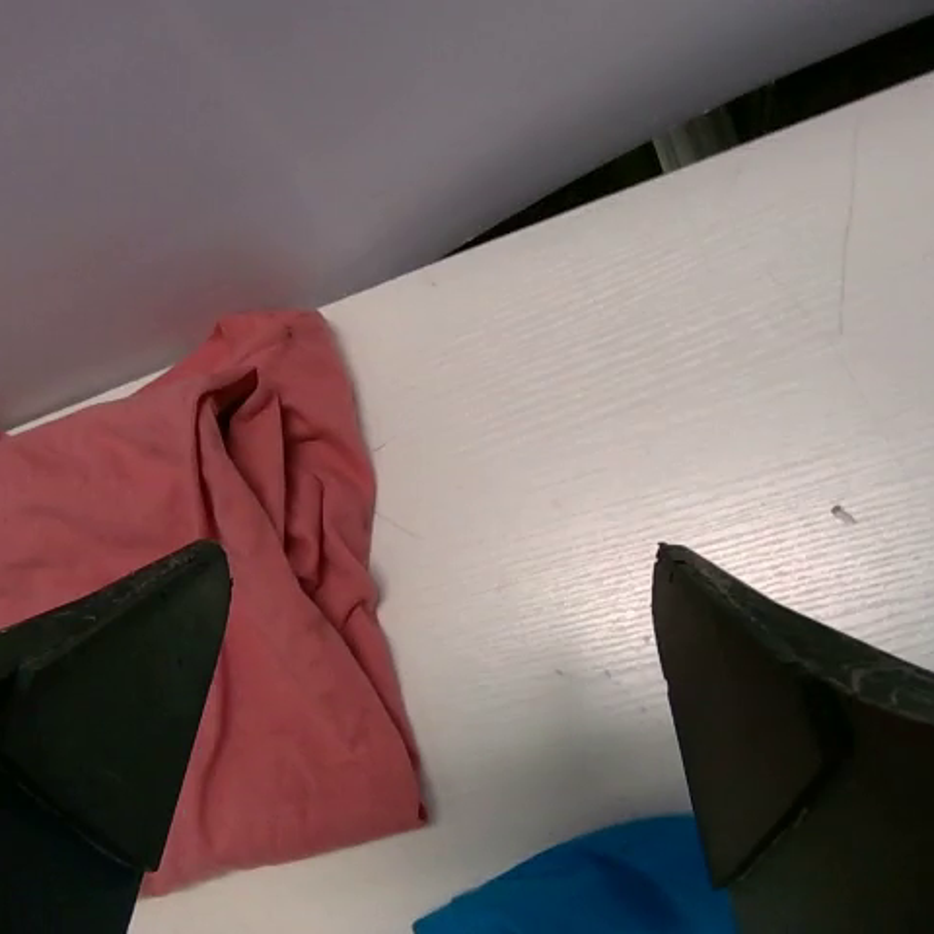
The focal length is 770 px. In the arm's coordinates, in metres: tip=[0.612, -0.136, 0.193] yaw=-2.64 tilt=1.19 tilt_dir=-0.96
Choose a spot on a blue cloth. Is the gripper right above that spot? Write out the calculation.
Blue cloth: pixel (631, 876)
Where the gripper would land: (569, 634)
Gap right in the picture ≈ 0.023 m
Gap up in the picture ≈ -0.085 m
Picture right, in the arm's axes = (cos(yaw), sin(yaw)) = (cos(-2.64), sin(-2.64)) = (-0.877, -0.481)
Picture up, in the arm's axes = (-sin(yaw), cos(yaw)) = (0.481, -0.877)
Move = gap right · picture right + gap up · picture up = 0.023 · (-0.877, -0.481) + (-0.085) · (0.481, -0.877) = (-0.061, 0.063) m
New position = tip + move = (0.612, -0.136) + (-0.061, 0.063) = (0.551, -0.073) m
Distance to move = √((-0.061)² + 0.063²) = 0.088 m
Lined up (within 0.02 m)? 0.088 ≥ 0.02, so no
